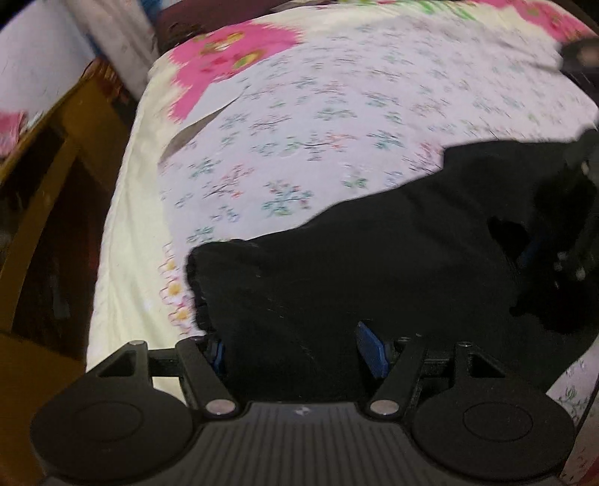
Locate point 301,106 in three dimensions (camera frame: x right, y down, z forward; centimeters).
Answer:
(-0.1, -18.2, 29.9)

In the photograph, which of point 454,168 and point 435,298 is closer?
point 435,298

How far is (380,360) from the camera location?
95 mm

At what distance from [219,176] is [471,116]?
27.7cm

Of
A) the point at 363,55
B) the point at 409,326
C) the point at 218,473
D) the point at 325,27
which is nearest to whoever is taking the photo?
the point at 218,473

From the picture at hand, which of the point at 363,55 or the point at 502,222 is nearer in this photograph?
the point at 502,222

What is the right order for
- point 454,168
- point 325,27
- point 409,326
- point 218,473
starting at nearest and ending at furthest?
point 218,473 < point 409,326 < point 454,168 < point 325,27

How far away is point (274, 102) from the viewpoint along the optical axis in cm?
32.1

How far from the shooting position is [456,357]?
0.259 feet

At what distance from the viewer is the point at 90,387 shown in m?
0.053

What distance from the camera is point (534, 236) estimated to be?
6.03 inches

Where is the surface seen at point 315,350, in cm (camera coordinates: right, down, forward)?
(0.6, 4.8, 13.8)

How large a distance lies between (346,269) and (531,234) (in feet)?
0.481

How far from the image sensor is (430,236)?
17.5 cm

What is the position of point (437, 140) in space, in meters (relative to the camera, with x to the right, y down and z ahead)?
(0.128, -0.112, 0.224)

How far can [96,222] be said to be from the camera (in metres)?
0.773

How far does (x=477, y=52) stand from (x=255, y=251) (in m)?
0.545

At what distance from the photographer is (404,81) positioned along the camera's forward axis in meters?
0.293

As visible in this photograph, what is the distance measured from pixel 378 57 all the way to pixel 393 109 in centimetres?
17.2

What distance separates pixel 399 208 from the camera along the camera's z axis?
0.191 meters

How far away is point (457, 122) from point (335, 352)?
25.5cm

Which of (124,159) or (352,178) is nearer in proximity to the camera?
(352,178)

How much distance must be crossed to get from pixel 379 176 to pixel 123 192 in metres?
0.293
